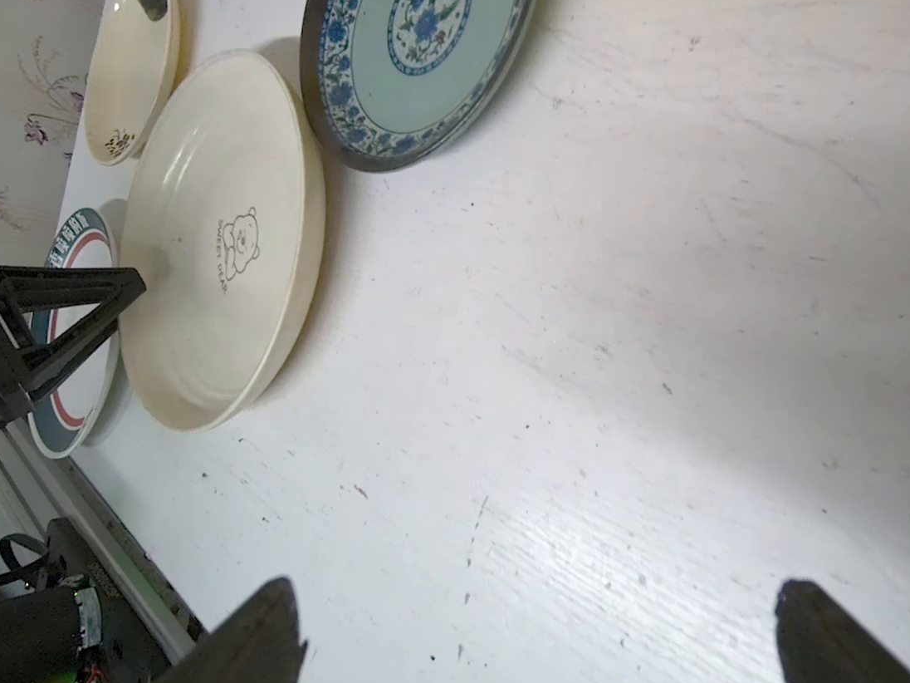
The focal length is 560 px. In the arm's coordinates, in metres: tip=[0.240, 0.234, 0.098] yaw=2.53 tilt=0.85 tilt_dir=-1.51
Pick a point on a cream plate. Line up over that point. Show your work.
Cream plate: pixel (226, 195)
Spot straight below the gripper: (700, 511)
Offset right in the image ≈ -0.292 m
Offset up in the image ≈ 0.146 m
Image right, in the arm's axes = (cos(yaw), sin(yaw)) = (cos(2.53), sin(2.53)) = (-0.819, 0.574)
Image up, in the arm's axes = (-sin(yaw), cos(yaw)) = (-0.574, -0.819)
Move = offset right × image right + offset up × image up = -0.292 × (-0.819, 0.574) + 0.146 × (-0.574, -0.819) = (0.155, -0.287) m
New position = tip + move = (0.240, 0.234) + (0.155, -0.287) = (0.395, -0.053) m
Distance to move = √(0.155² + (-0.287)²) = 0.326 m
Lined up before the move (within 0.02 m)? 0.326 ≥ 0.02, so no
